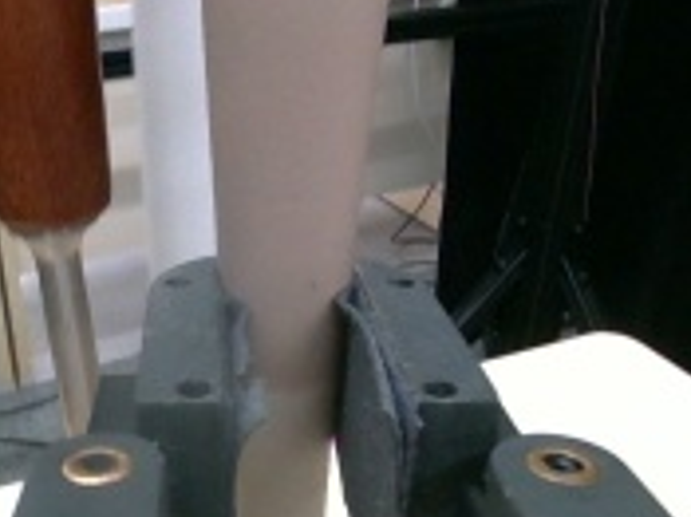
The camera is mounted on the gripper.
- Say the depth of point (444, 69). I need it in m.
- About 1.83 m
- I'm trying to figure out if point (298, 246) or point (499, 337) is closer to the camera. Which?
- Point (298, 246)
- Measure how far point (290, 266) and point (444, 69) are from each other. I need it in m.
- About 1.80 m
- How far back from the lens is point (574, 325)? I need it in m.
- About 1.59 m
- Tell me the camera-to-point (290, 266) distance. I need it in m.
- About 0.09 m
